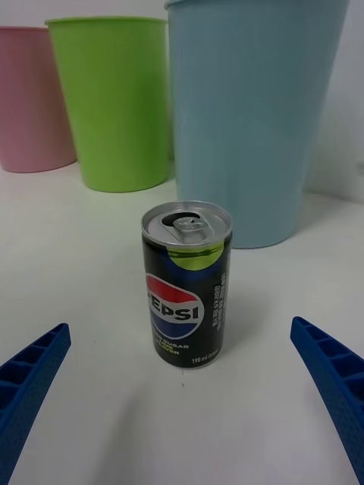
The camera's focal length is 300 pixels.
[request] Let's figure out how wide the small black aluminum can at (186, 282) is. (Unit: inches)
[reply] 1.9 inches
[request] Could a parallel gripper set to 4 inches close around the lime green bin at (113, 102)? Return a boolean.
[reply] False
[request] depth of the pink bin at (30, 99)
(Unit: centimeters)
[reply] 48.7 centimeters
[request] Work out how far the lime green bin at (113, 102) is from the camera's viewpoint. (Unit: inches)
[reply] 15.4 inches
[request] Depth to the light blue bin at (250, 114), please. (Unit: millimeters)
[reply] 249 millimeters
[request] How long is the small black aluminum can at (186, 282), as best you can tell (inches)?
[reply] 4.4 inches
